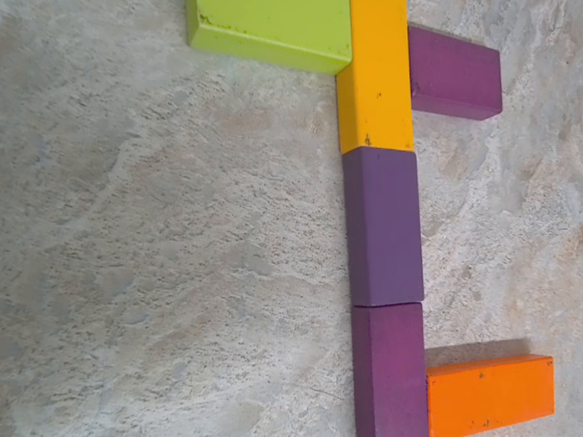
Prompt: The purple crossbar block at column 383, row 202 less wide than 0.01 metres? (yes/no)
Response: no

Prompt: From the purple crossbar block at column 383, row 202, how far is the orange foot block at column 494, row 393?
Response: 0.101 metres

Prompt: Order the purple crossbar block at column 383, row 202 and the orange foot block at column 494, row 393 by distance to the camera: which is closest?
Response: the purple crossbar block

